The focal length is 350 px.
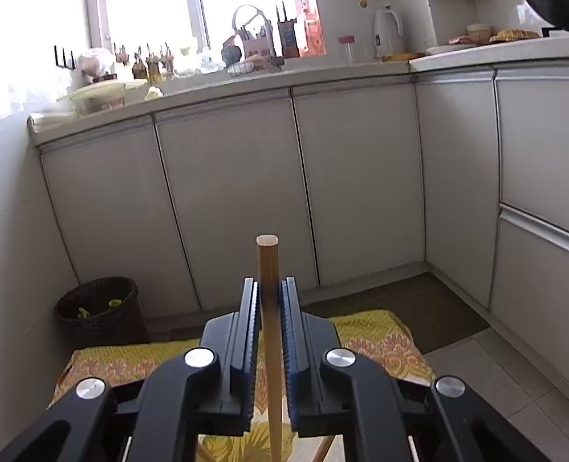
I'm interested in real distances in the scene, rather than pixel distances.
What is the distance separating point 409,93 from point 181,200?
78.2cm

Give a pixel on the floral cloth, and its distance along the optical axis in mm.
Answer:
(105, 360), 564 mm

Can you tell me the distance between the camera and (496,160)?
0.72 metres

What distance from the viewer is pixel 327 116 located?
993mm

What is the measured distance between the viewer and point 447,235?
40.70 inches

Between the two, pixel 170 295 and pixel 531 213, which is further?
pixel 170 295

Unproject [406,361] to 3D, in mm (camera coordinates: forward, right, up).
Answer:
(489, 186, -201)

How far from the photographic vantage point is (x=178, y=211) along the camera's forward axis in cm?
101.3

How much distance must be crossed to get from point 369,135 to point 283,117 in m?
0.27

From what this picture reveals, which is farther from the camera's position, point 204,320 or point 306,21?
point 306,21

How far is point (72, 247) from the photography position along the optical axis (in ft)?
3.26

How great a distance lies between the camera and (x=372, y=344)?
538mm

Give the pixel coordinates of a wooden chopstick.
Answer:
[271, 368]

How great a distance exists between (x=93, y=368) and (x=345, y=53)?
4.930ft

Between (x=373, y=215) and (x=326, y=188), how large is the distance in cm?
18.9

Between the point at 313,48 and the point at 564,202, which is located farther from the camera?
the point at 313,48

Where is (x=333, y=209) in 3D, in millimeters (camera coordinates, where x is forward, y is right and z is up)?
(1094, 154, 65)

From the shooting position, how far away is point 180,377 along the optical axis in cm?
7.4

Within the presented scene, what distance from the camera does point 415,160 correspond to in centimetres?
108.2
